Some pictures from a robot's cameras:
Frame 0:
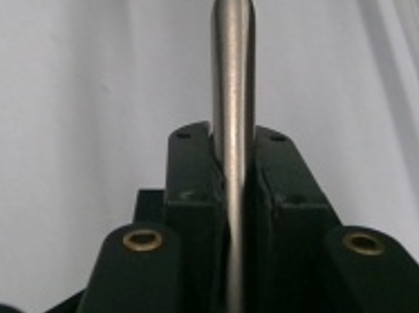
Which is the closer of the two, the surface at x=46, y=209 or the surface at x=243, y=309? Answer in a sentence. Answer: The surface at x=46, y=209 and the surface at x=243, y=309 differ in depth, and the closer of them is the surface at x=243, y=309.
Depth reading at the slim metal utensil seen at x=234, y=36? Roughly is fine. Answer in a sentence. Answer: The slim metal utensil seen at x=234, y=36 is at a depth of 9 cm.
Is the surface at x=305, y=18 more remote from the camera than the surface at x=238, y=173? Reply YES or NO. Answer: YES
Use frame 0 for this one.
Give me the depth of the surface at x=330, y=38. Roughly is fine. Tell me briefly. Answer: The surface at x=330, y=38 sits 18 cm from the camera.
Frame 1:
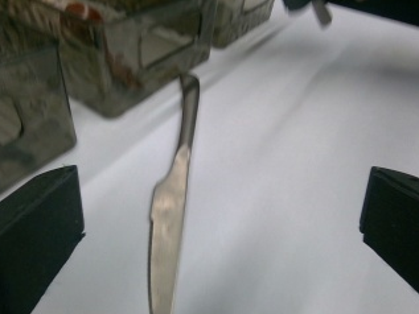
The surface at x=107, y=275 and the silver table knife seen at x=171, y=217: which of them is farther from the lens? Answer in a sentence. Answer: Seen from the camera, of the surface at x=107, y=275 and the silver table knife seen at x=171, y=217 the further one is the silver table knife seen at x=171, y=217.
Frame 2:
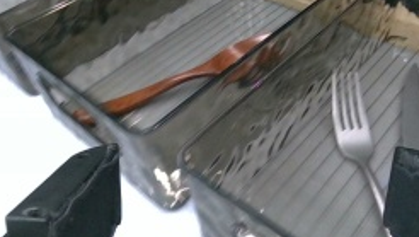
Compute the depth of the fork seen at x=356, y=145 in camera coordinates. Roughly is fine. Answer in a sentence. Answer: Looking through the camera, the fork seen at x=356, y=145 is about 25 cm away.
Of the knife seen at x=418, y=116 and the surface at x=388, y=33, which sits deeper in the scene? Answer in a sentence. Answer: Comparing how far the knife seen at x=418, y=116 and the surface at x=388, y=33 are from the camera, the farther is the surface at x=388, y=33.
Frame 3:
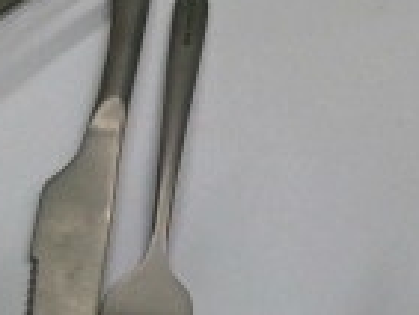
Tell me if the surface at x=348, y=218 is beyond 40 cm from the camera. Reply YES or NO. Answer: NO
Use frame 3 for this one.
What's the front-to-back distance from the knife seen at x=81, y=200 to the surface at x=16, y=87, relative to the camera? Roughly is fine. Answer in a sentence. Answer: With the knife seen at x=81, y=200 set to zero depth, the surface at x=16, y=87 sits at 3 cm.
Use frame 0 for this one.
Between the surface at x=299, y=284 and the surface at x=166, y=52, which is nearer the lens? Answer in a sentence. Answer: Between the surface at x=166, y=52 and the surface at x=299, y=284, the one more in the foreground is the surface at x=299, y=284.
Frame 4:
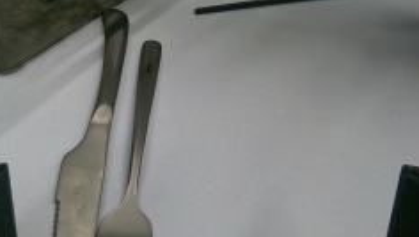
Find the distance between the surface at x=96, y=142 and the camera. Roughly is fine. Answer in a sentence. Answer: The distance between the lens and the surface at x=96, y=142 is 19 cm.
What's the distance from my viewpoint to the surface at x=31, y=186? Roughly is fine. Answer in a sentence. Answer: As far as I can tell, the surface at x=31, y=186 is 17 cm from the camera.
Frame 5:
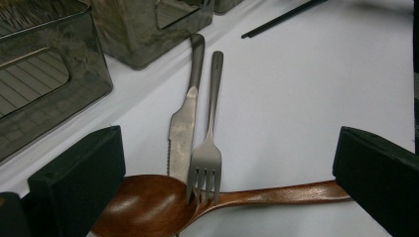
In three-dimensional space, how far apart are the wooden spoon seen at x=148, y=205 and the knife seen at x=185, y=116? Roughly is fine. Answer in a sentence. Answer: The 3D distance between the wooden spoon seen at x=148, y=205 and the knife seen at x=185, y=116 comes to 8 cm.
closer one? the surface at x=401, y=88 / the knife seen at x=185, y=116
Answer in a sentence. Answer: Of the surface at x=401, y=88 and the knife seen at x=185, y=116, the camera is closer to the knife seen at x=185, y=116.
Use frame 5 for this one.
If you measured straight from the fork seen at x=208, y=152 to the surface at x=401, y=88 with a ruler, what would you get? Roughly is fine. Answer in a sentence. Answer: A straight line from the fork seen at x=208, y=152 to the surface at x=401, y=88 would be 24 cm long.
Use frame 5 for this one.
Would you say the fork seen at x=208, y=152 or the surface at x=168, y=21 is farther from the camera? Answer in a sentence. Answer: Depth comparison of the fork seen at x=208, y=152 and the surface at x=168, y=21: the farther is the surface at x=168, y=21.
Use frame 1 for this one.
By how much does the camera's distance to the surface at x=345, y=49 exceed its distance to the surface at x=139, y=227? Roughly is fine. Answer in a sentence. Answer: Seen from the camera, the surface at x=345, y=49 lies further off than the surface at x=139, y=227 by about 22 cm.
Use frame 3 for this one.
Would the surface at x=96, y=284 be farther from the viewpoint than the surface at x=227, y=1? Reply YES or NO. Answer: NO
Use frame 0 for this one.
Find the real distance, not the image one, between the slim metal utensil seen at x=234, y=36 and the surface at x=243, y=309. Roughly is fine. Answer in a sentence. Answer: The actual distance between the slim metal utensil seen at x=234, y=36 and the surface at x=243, y=309 is close to 5 cm.
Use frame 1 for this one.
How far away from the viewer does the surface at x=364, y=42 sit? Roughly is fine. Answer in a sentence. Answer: The camera sees the surface at x=364, y=42 at a depth of 41 cm.
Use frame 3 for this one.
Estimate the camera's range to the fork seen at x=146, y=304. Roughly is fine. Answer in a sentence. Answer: The scene depth at the fork seen at x=146, y=304 is 16 cm.
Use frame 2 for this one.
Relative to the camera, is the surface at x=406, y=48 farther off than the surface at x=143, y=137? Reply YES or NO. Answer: YES
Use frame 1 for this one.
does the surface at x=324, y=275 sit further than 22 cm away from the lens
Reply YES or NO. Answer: NO
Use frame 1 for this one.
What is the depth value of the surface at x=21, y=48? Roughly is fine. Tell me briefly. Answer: The scene depth at the surface at x=21, y=48 is 18 cm.
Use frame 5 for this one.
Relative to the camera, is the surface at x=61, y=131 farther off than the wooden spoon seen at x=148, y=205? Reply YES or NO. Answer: YES
